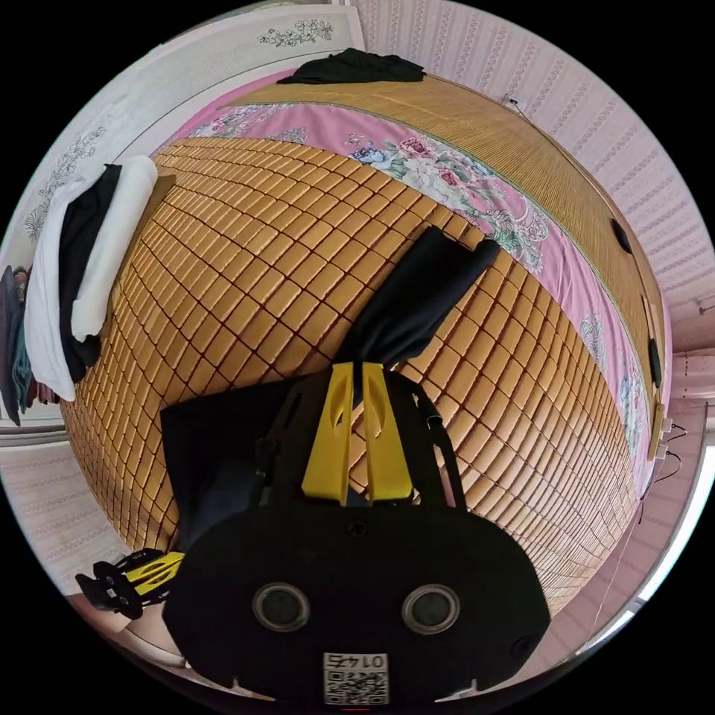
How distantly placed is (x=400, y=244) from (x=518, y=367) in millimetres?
191

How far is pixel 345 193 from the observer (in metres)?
0.21

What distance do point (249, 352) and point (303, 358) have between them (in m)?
0.06

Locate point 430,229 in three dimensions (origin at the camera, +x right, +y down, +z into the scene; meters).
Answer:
(0.082, -0.158, 0.206)

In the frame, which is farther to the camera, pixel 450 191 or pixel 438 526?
pixel 450 191

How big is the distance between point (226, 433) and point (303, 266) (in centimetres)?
18.8

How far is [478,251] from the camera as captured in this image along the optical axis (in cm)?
20.1

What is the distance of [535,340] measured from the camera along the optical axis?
0.654 ft

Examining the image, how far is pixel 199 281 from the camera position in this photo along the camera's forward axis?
0.20 meters

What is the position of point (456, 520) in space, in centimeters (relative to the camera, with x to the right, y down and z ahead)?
(2.6, 4.2, 4.4)

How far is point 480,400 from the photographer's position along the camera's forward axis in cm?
19.3

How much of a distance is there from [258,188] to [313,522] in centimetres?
35.4

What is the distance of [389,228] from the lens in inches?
8.23

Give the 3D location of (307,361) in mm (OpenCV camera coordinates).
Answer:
(-49, -4, 195)

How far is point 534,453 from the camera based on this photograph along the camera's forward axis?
190 mm

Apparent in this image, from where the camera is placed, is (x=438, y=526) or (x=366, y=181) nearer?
(x=438, y=526)

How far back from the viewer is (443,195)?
217mm

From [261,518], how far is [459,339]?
21.2 cm

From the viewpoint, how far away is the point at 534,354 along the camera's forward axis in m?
0.20

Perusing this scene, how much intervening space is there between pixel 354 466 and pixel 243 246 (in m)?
0.27

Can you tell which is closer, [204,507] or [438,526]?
[438,526]
